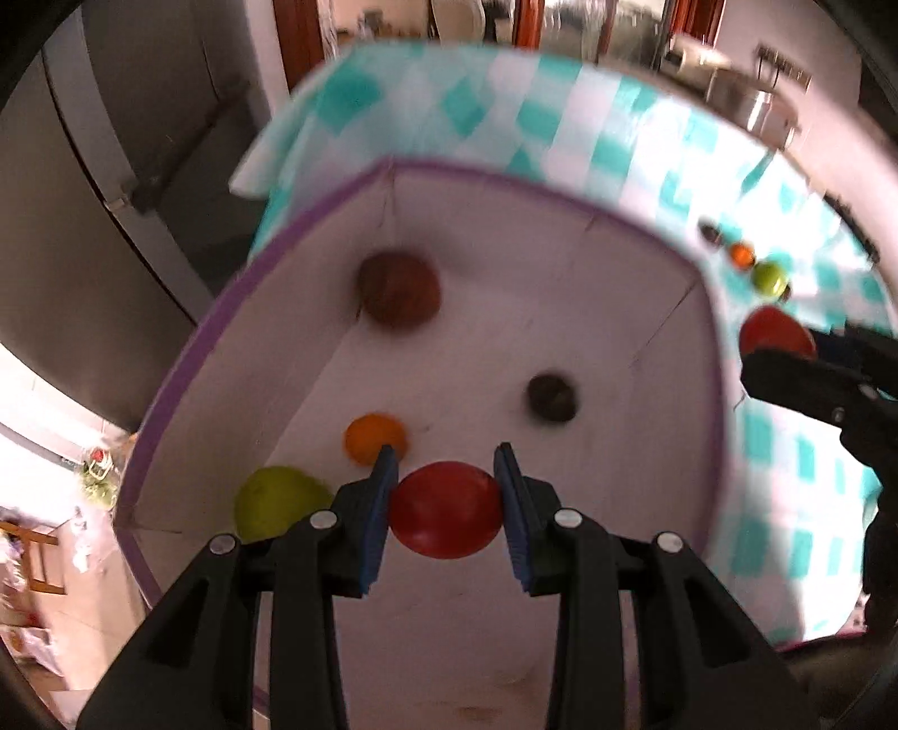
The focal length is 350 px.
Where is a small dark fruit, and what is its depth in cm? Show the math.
Location: (551, 396)
Edge pixels: (551, 371), (551, 425)
Apparent size = 425 - 371 = 54 px
True size ≈ 3.8 cm
Depth = focal length × true size / apparent size = 350 × 3.8 / 54 = 24.6 cm
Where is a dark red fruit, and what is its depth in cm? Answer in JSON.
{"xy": [400, 295], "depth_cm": 23.8}
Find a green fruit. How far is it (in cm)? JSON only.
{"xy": [278, 503], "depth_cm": 16.9}
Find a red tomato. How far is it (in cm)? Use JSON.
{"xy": [447, 510], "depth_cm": 9.3}
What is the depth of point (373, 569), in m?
0.072
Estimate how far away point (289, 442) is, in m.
0.237
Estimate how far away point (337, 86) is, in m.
0.184
